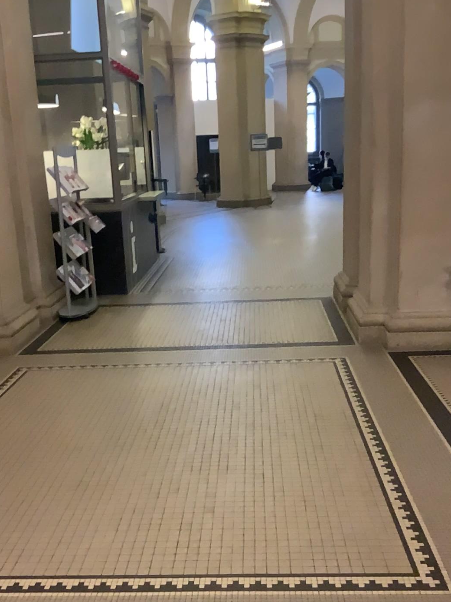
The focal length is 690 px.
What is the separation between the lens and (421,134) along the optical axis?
16.2 ft

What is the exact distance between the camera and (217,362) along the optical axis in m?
4.92

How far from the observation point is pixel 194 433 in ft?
12.2

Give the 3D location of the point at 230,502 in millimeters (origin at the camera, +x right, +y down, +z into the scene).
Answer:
(19, 874, 2991)

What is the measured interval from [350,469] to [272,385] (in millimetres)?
1250

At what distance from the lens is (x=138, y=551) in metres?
2.64

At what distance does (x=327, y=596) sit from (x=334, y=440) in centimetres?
130

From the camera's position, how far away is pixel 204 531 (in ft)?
9.07

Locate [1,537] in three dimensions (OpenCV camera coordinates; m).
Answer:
(-0.90, 0.96, 2.76)

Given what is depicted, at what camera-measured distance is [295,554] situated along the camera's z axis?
102 inches

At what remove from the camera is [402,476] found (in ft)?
10.4

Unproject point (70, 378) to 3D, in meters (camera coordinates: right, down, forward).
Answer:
(-1.05, 0.53, 4.67)

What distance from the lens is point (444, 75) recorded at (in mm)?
4805

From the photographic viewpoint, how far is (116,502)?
302 centimetres
